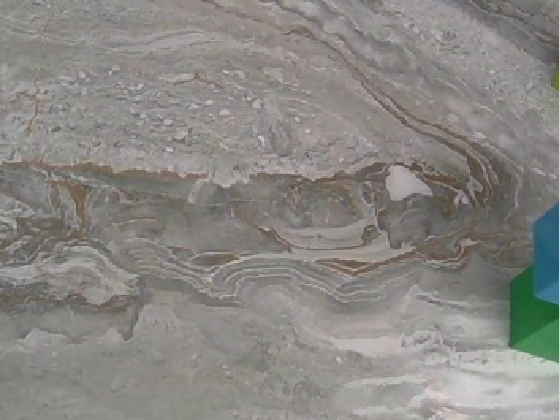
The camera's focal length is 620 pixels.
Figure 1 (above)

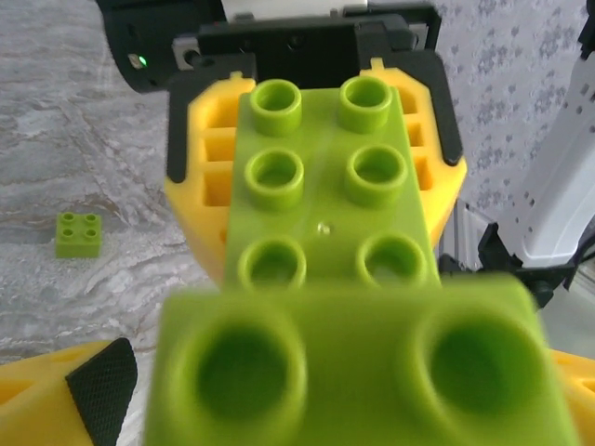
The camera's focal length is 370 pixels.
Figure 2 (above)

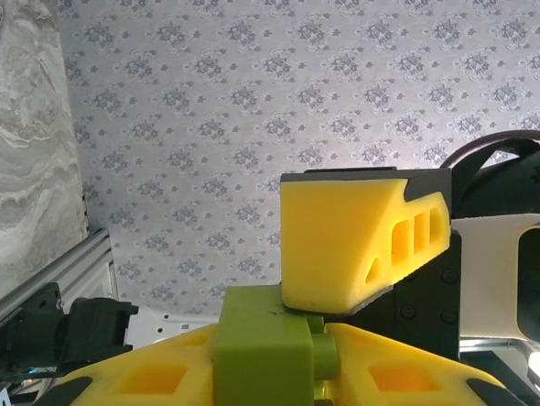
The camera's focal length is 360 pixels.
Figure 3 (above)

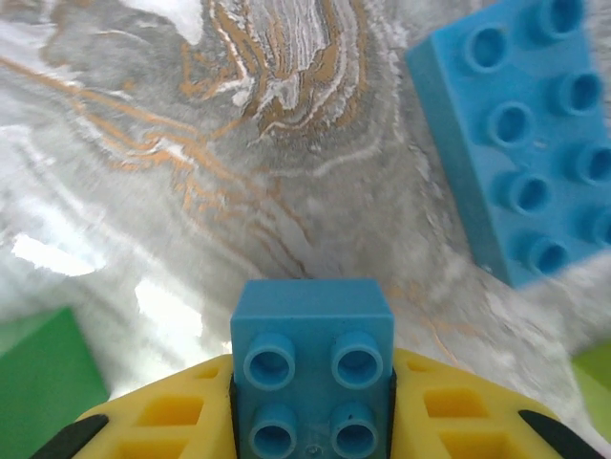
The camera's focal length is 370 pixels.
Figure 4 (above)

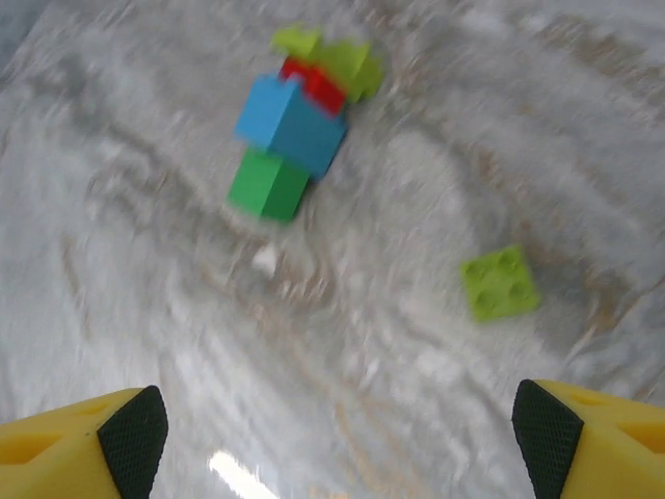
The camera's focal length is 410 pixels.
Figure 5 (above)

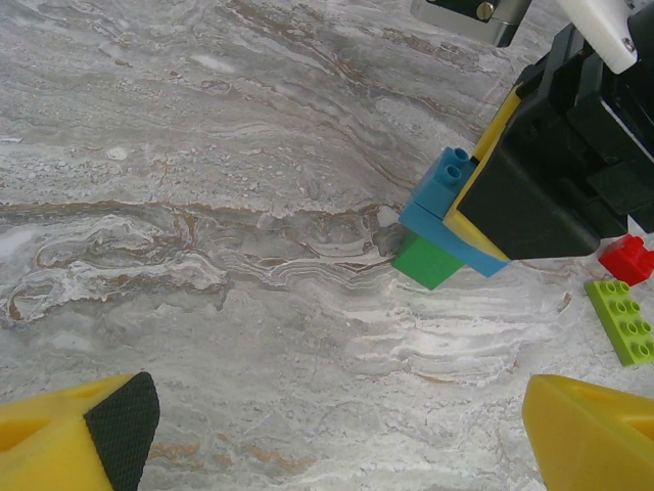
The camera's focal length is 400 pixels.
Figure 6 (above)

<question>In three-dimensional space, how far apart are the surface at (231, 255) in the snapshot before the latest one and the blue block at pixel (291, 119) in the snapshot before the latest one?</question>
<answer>0.111 meters.</answer>
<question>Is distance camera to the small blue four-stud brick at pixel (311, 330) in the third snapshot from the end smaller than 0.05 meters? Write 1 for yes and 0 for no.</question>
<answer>0</answer>
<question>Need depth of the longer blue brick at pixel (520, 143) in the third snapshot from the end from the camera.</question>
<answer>0.077 meters.</answer>
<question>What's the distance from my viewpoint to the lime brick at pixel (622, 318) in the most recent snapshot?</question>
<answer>0.297 meters.</answer>
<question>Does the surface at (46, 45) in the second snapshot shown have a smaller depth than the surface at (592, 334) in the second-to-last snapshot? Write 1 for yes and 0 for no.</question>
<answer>0</answer>
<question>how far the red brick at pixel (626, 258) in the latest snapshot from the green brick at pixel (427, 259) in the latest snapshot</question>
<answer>0.196 meters.</answer>
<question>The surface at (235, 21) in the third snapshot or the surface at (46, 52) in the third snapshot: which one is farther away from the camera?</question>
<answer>The surface at (235, 21) in the third snapshot.</answer>
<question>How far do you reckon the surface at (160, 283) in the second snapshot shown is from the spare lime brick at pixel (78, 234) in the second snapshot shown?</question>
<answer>0.076 meters.</answer>
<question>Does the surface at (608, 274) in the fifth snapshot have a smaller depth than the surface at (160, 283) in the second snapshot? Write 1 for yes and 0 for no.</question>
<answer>1</answer>
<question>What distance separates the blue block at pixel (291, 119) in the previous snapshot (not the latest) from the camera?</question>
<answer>0.235 meters.</answer>
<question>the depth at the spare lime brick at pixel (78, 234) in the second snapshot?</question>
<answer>0.292 meters.</answer>
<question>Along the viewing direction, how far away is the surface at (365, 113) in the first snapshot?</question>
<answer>0.286 meters.</answer>
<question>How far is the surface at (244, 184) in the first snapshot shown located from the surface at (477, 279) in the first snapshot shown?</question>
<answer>0.103 meters.</answer>
